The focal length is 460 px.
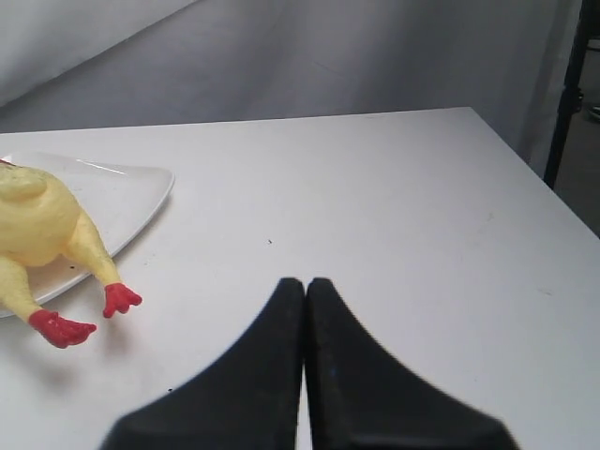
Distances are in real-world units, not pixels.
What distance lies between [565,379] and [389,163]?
30.6 centimetres

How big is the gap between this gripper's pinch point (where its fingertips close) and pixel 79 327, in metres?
0.219

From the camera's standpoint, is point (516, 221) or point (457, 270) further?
point (516, 221)

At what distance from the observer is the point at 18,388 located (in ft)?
1.017

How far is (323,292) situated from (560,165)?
3.618 ft

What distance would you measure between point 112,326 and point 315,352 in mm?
311

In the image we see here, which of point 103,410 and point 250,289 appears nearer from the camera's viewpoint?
point 103,410

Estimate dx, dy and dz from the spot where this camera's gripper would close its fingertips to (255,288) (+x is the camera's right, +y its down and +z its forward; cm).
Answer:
(-3.8, 3.5, 26.4)

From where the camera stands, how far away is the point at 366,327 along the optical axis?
34.7cm

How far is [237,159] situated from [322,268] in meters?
0.226

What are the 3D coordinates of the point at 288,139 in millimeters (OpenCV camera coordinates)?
(-14, -90, 620)

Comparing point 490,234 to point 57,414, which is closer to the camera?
point 57,414

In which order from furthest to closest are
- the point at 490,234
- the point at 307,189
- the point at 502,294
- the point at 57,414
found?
the point at 307,189
the point at 490,234
the point at 502,294
the point at 57,414

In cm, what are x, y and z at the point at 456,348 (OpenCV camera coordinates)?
(11.2, 10.1, 33.0)

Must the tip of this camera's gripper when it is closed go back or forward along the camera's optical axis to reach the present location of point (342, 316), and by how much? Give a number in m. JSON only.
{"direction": "back", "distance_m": 0.026}

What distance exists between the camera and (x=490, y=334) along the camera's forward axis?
0.340m

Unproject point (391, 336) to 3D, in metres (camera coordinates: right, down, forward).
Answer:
(0.068, 0.095, 0.340)

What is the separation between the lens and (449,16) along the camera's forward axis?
2.551 feet

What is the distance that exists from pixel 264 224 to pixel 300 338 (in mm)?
368

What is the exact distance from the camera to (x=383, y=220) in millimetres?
460

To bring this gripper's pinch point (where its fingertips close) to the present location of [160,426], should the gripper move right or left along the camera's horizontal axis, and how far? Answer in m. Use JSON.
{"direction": "left", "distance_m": 0.017}

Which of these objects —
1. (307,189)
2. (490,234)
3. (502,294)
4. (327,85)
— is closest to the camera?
(502,294)

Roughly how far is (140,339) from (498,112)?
0.768 m

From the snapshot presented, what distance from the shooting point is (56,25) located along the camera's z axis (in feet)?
2.556

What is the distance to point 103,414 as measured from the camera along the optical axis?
0.963 ft

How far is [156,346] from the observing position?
0.337m

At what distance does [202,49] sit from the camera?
31.59 inches
